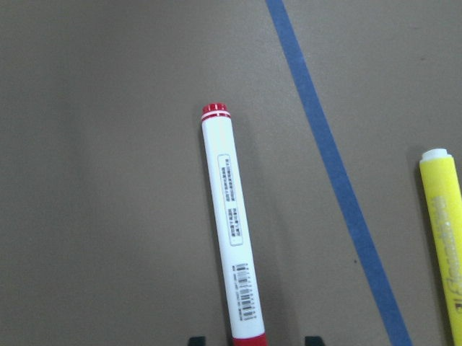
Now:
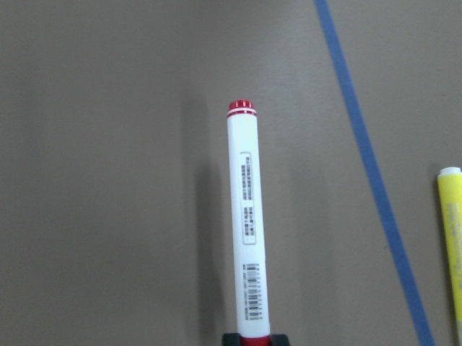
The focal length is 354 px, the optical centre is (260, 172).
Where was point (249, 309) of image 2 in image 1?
moved
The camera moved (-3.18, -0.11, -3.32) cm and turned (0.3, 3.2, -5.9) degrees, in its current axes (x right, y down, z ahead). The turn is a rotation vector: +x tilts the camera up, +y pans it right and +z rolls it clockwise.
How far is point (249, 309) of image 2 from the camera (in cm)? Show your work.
In image 1: it moved, so can't triangulate
Depth by eye: about 13.5 cm
